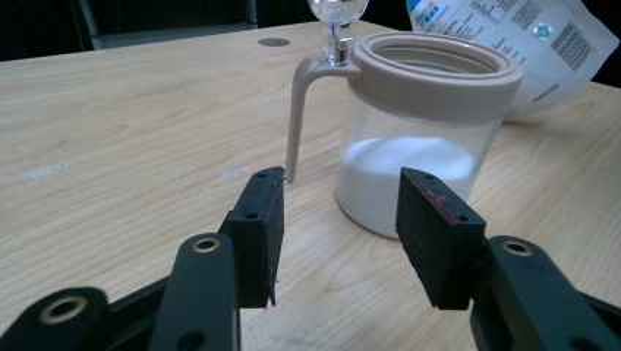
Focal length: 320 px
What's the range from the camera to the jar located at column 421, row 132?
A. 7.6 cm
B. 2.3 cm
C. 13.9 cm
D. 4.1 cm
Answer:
C
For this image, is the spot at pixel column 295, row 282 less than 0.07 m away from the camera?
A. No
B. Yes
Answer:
A
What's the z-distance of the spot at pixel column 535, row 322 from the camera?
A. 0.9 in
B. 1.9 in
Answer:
B
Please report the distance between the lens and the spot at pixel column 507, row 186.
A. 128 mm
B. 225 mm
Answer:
B
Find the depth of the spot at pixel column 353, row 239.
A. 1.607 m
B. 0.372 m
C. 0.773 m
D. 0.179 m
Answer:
D
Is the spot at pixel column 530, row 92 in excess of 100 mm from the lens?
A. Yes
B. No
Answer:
A
